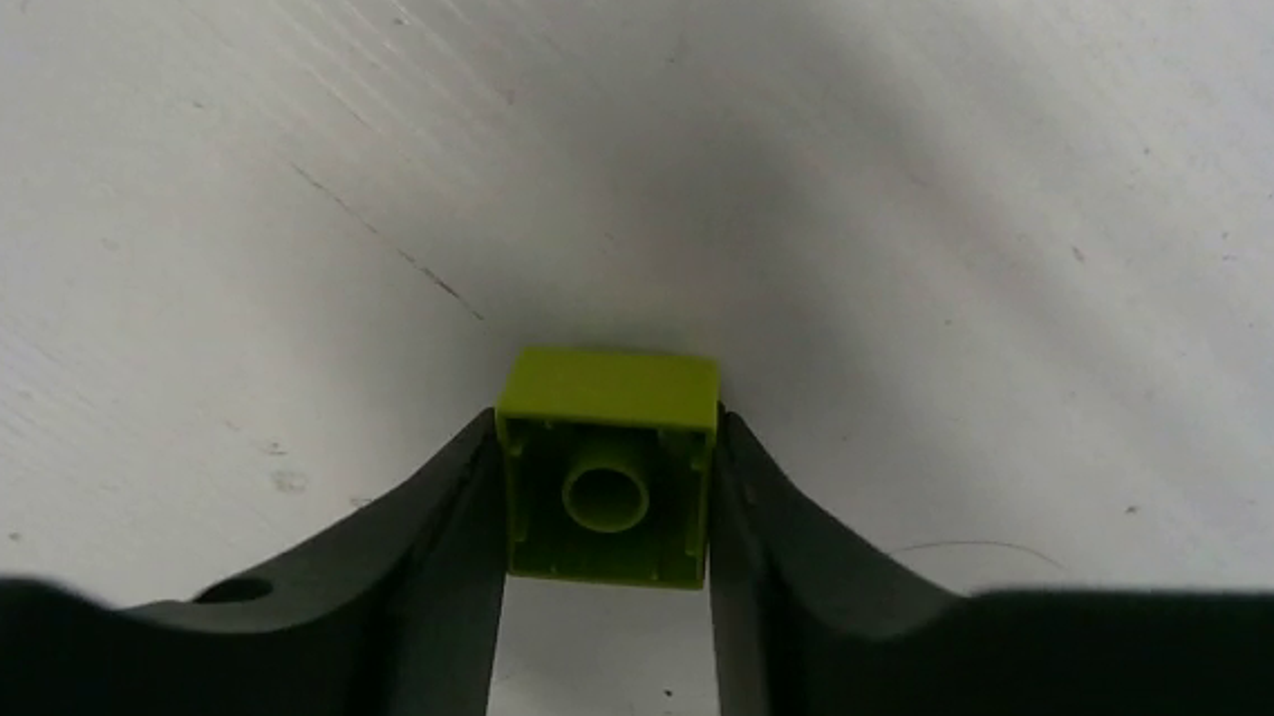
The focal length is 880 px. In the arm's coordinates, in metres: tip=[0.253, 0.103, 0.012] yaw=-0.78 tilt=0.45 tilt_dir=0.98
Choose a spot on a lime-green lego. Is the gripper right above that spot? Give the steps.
Lime-green lego: at (607, 432)
Where the gripper would land: (612, 430)
Offset right in the image ≈ 0.001 m
Offset up in the image ≈ 0.008 m
Image right, in the arm's axes = (cos(yaw), sin(yaw)) = (cos(-0.78), sin(-0.78)) = (0.711, -0.703)
Image up, in the arm's axes = (-sin(yaw), cos(yaw)) = (0.703, 0.711)
Move = offset right × image right + offset up × image up = 0.001 × (0.711, -0.703) + 0.008 × (0.703, 0.711) = (0.006, 0.005) m
Goal = tip + move = (0.253, 0.103) + (0.006, 0.005) = (0.259, 0.108) m
Distance to move = √(0.006² + 0.005²) = 0.008 m
Lined up (within 0.02 m)? 0.008 < 0.02, so yes
